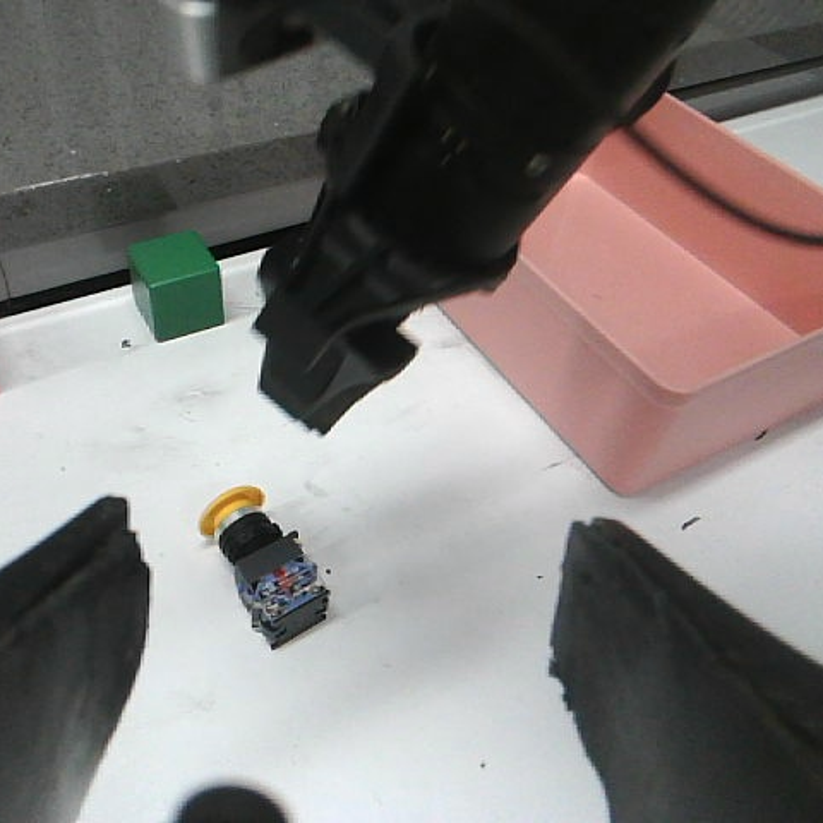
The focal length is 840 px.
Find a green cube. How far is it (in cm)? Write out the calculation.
Location: (175, 273)
Edge pixels: (165, 237), (189, 332)
Apparent span = sqrt((189 - 165)^2 + (332 - 237)^2) = 98 px
Real span ≈ 6.4 cm
Depth = focal length * real span / apparent span = 840 * 6.4 / 98 = 54.9 cm
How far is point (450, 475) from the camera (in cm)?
49.8
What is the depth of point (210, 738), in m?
0.38
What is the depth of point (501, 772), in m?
0.38
